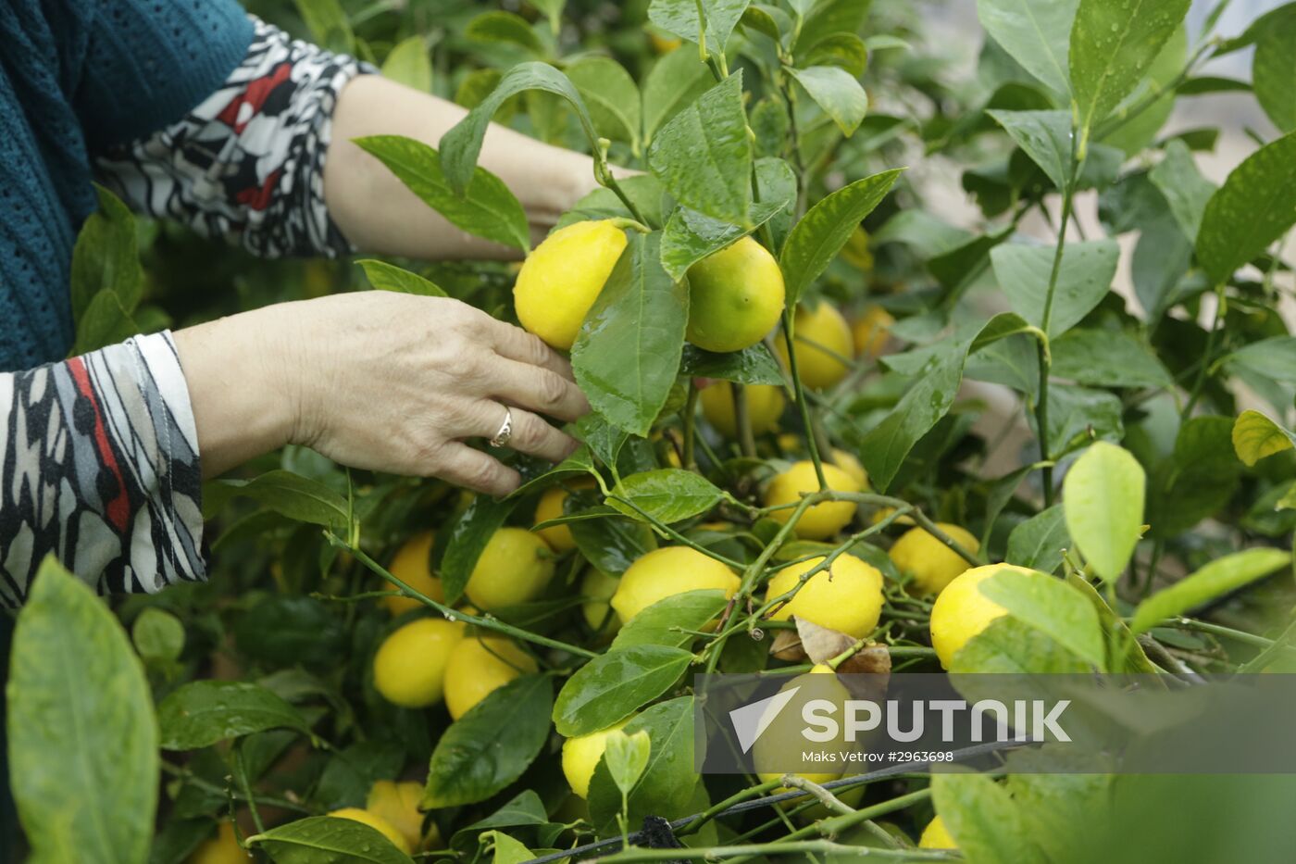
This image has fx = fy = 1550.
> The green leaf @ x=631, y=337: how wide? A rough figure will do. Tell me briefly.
Around 4 centimetres, I'd say.
